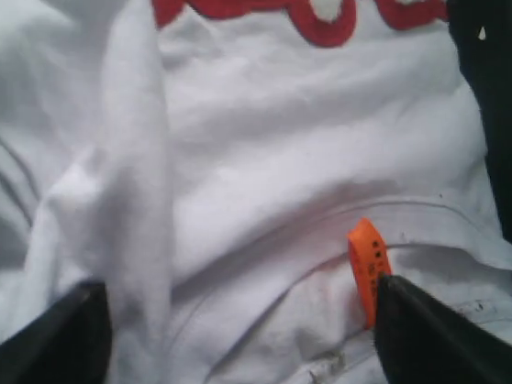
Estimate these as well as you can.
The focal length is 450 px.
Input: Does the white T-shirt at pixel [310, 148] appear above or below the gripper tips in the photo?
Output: above
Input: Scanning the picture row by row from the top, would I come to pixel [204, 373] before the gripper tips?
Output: no
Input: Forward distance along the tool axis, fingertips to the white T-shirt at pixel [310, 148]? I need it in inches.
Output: 2.7 inches
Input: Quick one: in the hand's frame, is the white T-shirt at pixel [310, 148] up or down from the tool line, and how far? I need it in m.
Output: up 0.027 meters
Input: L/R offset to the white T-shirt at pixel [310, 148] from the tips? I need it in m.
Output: right 0.027 meters
